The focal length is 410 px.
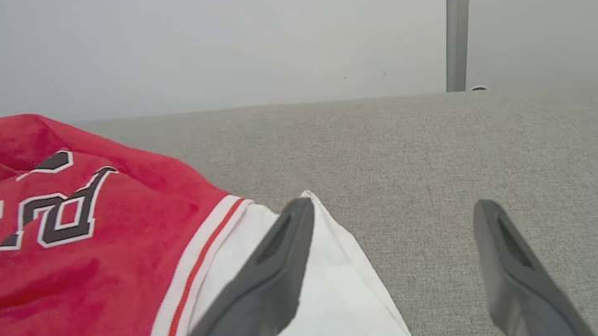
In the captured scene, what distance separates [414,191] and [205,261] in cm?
14.2

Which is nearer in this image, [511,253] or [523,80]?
[511,253]

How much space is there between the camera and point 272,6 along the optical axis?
1.915ft

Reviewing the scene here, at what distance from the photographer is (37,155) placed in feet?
1.13

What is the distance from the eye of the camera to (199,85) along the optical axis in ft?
2.21

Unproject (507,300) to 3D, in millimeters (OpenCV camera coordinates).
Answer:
(41, 26, 74)

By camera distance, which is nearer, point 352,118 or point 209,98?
point 352,118

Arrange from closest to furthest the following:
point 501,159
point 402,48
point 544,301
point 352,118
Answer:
point 544,301 < point 501,159 < point 352,118 < point 402,48

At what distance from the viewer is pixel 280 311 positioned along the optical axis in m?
0.09

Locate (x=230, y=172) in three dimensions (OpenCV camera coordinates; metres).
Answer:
(-0.052, 0.003, 0.342)

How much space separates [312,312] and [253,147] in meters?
0.18

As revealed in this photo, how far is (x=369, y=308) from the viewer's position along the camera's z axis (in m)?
0.21

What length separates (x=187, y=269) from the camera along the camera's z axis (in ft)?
0.80

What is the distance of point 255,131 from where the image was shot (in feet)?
1.30

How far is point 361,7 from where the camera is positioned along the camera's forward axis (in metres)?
0.56

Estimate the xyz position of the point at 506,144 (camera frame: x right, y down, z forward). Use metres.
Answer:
(0.171, -0.019, 0.311)

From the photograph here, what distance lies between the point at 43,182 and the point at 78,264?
0.239 ft

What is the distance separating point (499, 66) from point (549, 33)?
92mm

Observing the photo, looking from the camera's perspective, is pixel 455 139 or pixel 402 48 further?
pixel 402 48

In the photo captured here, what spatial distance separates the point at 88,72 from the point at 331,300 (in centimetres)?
61.7

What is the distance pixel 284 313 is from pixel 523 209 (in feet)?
0.71

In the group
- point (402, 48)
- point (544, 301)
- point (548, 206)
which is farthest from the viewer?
point (402, 48)

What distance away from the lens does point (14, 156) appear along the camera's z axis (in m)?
0.34
